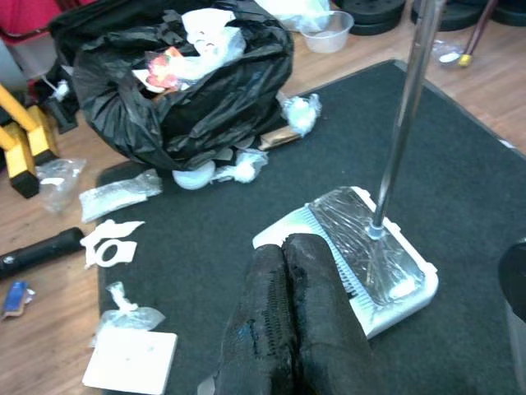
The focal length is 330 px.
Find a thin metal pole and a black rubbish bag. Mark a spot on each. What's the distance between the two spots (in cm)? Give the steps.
Thin metal pole: at (430, 14), depth ≈ 28.5 cm
Black rubbish bag: at (177, 131), depth ≈ 75.5 cm
Gap in the image plane ≈ 34.7 cm
Depth gap = 75.5 - 28.5 = 47.0 cm
Straight-line distance = √(gap in the image plane² + depth gap²) = √(34.7² + 47.0²) = 58.4 cm
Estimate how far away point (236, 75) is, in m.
0.759
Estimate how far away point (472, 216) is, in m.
0.654
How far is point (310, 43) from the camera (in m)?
1.081
